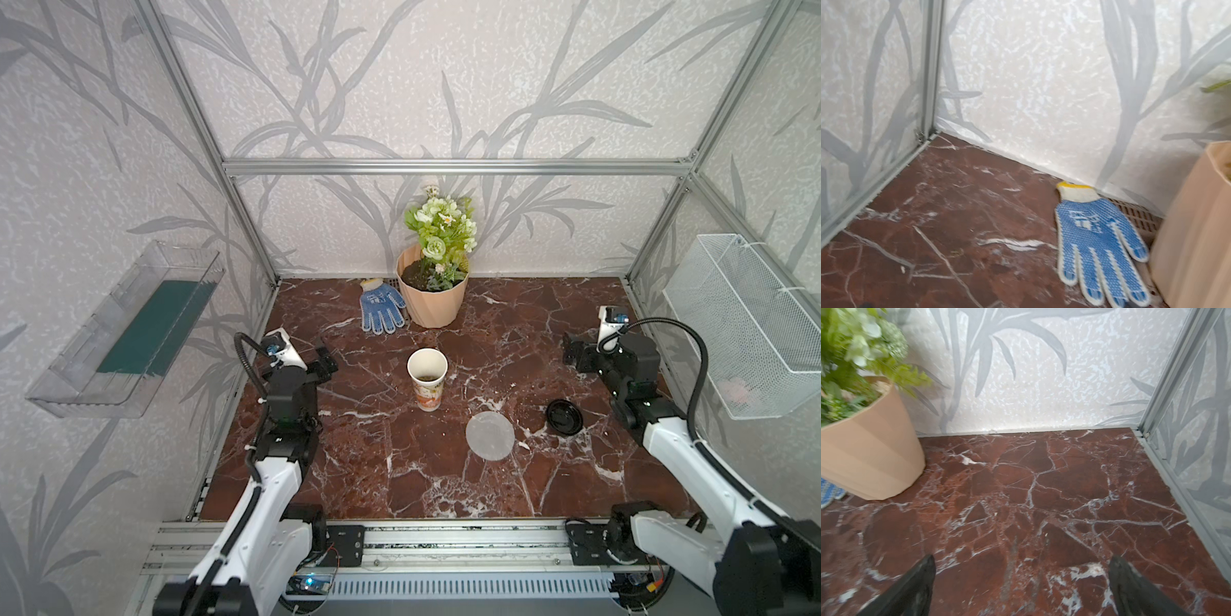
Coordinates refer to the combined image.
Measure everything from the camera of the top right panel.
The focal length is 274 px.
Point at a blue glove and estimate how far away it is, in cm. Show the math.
Location: (1098, 251)
Endpoints: (1096, 192), (1106, 302)
Apparent size = √((1106 − 1096)² + (302 − 192)²) = 110 px
Real size ≈ 18.0 cm
Depth = focal length × real size ÷ apparent size = 274 × 18.0 ÷ 110 = 44.8 cm
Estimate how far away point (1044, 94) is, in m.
0.52
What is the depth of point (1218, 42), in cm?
41.0
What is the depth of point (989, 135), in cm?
59.6
